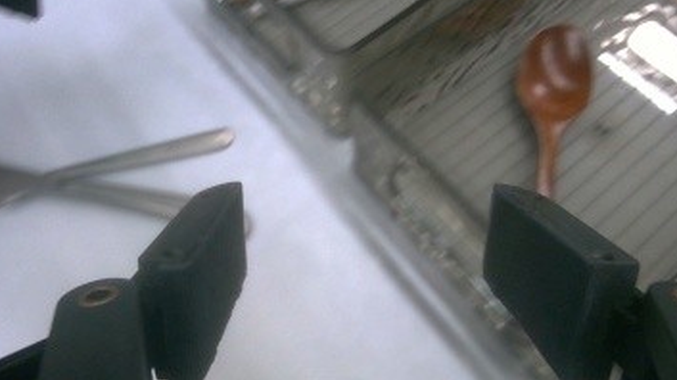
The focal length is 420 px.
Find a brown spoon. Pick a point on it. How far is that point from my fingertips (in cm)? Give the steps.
Where the fingertips would meet: pixel (360, 207), depth ≈ 11.2 cm
Brown spoon: pixel (555, 75), depth ≈ 23.4 cm
Forward = object depth - fingertip depth = 23.4 - 11.2 = 12.2 cm
Right of the fingertips ≈ 12.0 cm
Down from the fingertips ≈ -6.7 cm
Distance = √(forward² + right² + down²) = √(12.2² + 12.0² + (-6.7)²) = 18.4 cm
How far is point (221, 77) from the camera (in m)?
0.269
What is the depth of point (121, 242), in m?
0.228
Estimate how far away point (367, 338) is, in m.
0.203
